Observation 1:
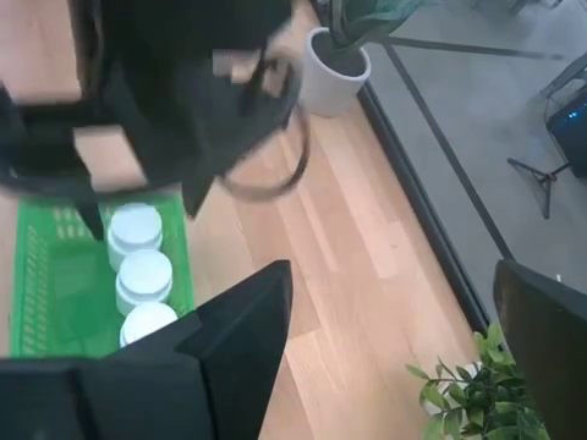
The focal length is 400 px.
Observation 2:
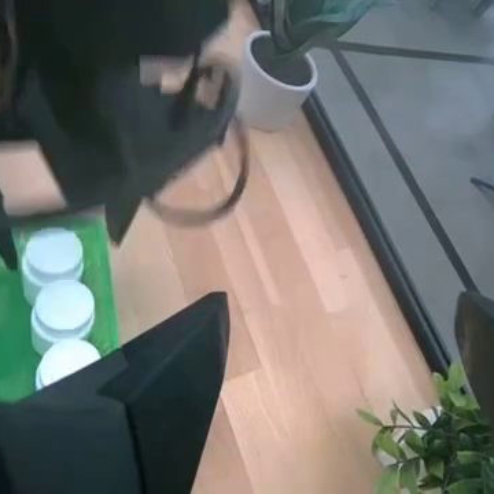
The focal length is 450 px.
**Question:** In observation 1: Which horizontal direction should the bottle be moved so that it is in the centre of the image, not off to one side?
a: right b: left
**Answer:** a: right

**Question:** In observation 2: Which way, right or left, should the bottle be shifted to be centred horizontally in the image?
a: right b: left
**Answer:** a: right

